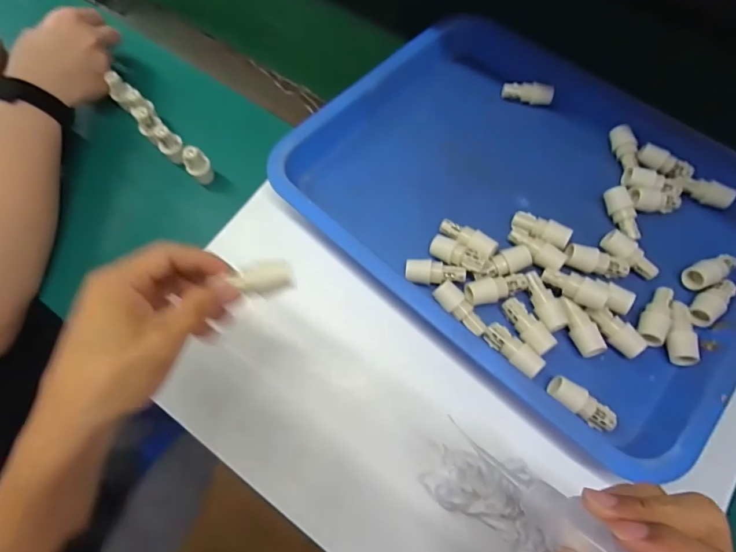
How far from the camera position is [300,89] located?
50.2 cm

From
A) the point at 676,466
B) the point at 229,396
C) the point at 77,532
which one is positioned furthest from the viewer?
the point at 229,396

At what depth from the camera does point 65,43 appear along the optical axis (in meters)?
0.424

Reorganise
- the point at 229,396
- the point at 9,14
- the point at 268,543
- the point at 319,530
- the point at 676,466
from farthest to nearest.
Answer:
the point at 9,14 > the point at 268,543 > the point at 229,396 > the point at 319,530 > the point at 676,466

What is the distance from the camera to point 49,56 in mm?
418

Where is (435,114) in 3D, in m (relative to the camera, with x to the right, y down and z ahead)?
(0.076, -0.181, 0.473)

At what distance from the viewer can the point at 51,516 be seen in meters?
0.221

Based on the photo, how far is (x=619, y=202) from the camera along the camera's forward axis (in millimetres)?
405

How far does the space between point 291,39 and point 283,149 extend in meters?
0.357

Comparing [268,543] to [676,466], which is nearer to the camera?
[676,466]

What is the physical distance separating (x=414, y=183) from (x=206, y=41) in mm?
334

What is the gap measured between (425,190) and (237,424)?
0.298 m

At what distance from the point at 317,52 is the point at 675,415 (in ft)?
2.210

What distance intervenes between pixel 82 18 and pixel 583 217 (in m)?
0.562

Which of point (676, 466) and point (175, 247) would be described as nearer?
point (175, 247)

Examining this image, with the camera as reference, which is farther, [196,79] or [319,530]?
[196,79]

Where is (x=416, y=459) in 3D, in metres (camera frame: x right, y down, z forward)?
(0.041, 0.153, 0.353)

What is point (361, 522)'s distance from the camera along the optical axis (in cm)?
33.7

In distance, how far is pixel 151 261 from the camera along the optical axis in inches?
9.68

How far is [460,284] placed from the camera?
382mm

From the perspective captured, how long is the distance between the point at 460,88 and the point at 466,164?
0.094m

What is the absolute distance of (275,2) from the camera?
639mm

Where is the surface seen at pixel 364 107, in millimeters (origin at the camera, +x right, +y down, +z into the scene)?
(-3, -181, 453)
